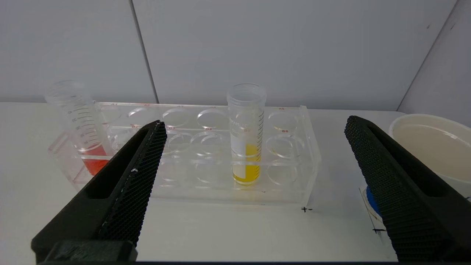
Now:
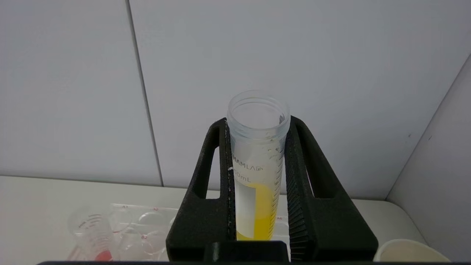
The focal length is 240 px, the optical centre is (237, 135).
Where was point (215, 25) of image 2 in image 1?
out of view
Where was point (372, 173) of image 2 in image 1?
[384, 78]
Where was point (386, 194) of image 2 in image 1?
[397, 106]
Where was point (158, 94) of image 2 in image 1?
out of view
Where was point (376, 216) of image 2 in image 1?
[386, 123]
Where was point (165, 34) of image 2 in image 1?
out of view
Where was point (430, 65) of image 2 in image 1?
out of view
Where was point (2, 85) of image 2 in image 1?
out of view
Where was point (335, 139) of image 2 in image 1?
[345, 32]
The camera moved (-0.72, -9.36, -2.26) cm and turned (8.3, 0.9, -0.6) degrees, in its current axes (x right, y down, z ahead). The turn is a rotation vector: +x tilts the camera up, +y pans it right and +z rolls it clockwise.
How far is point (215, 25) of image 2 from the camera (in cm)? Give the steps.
Same point in image 1: out of view, so can't triangulate
Estimated depth ≈ 27.3 cm
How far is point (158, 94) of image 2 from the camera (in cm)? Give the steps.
Same point in image 1: out of view, so can't triangulate
Estimated depth ≈ 32.3 cm
